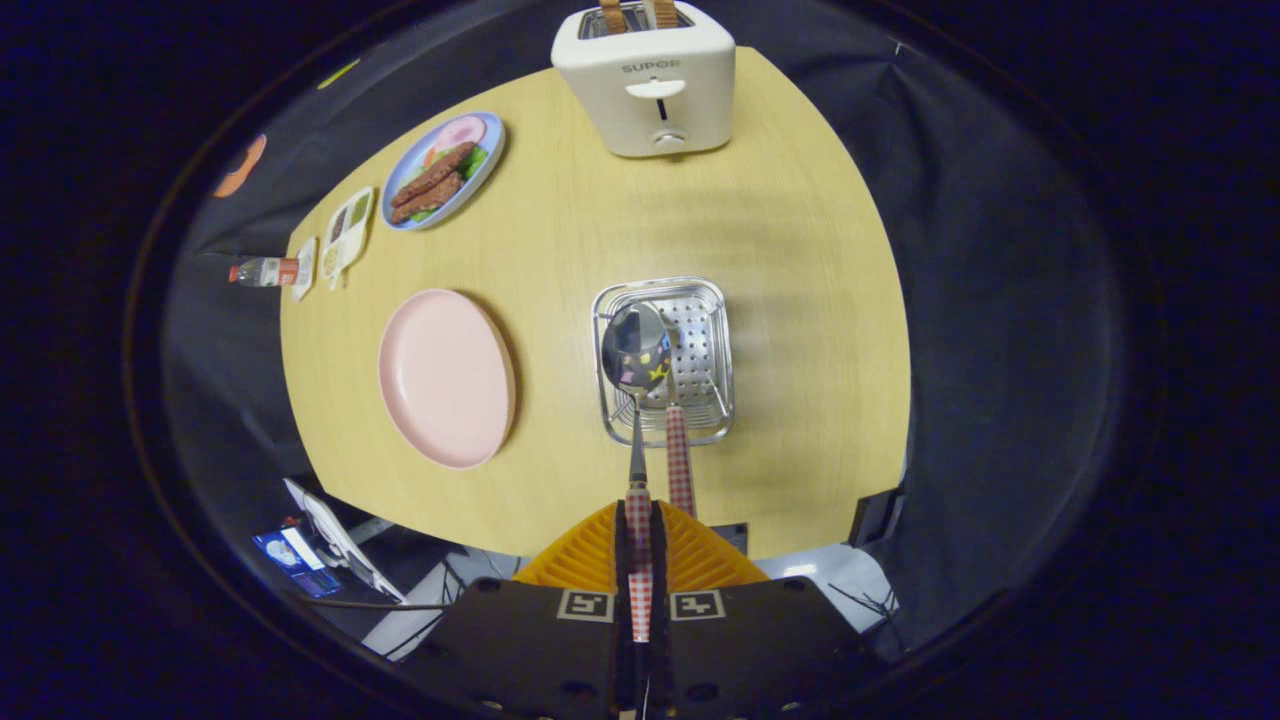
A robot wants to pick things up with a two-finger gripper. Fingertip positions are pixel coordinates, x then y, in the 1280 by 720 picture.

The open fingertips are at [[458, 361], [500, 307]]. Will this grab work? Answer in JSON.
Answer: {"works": true}

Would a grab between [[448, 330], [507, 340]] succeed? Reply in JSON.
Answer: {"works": false, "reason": "too_narrow"}

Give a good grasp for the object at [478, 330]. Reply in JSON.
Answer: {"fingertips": [[456, 359], [498, 309]]}

